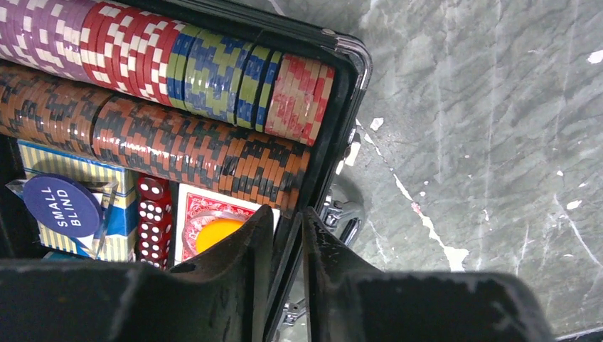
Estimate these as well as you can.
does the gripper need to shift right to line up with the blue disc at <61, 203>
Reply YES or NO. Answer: NO
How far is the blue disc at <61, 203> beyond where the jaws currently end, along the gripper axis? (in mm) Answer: 21 millimetres.
